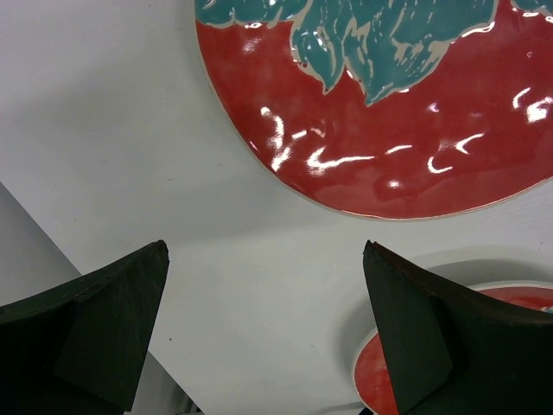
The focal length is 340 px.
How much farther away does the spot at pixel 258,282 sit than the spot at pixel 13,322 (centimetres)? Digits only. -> 21.6
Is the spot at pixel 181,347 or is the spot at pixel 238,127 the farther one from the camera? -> spot at pixel 181,347
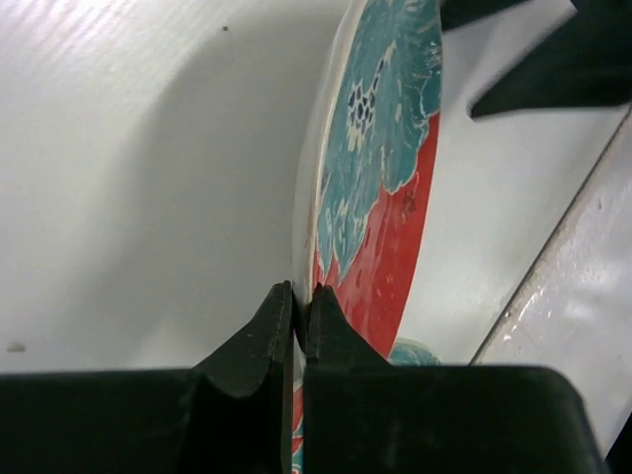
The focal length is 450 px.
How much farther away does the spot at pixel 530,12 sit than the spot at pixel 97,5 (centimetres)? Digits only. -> 14.7
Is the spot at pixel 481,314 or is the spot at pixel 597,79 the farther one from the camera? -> spot at pixel 481,314
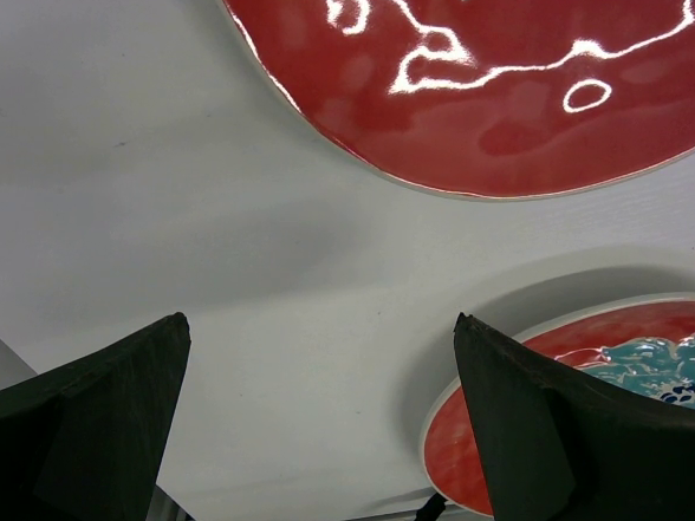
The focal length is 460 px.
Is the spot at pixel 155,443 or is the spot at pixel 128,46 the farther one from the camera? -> spot at pixel 128,46
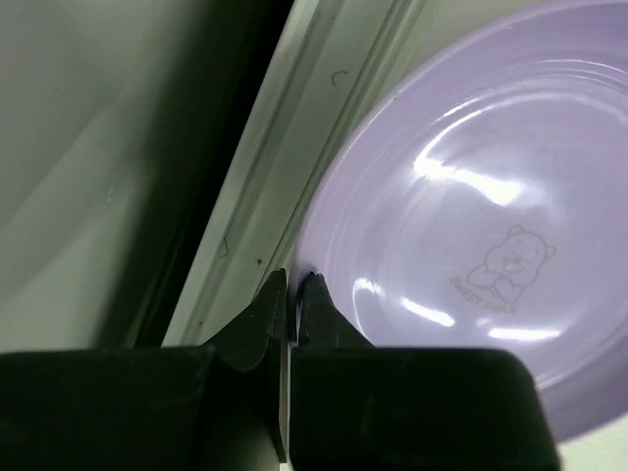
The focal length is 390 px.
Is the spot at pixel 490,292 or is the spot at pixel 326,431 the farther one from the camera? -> spot at pixel 490,292
